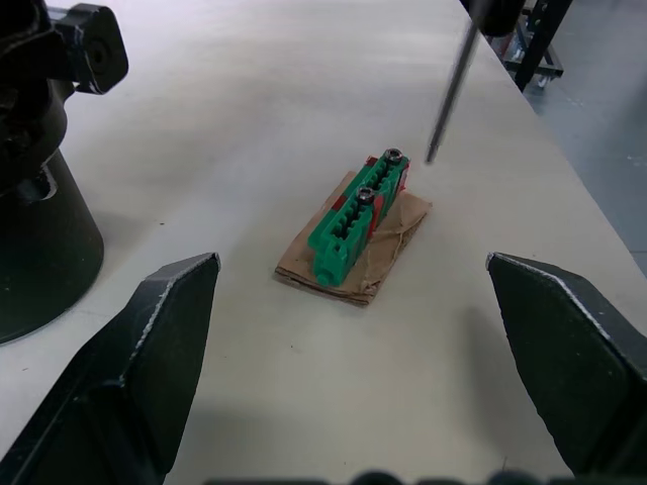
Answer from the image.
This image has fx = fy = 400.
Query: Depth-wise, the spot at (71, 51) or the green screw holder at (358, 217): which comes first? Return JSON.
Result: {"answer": "spot at (71, 51)"}
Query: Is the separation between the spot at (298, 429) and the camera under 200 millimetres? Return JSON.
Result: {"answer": true}
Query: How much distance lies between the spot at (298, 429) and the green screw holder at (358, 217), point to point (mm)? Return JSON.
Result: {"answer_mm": 53}
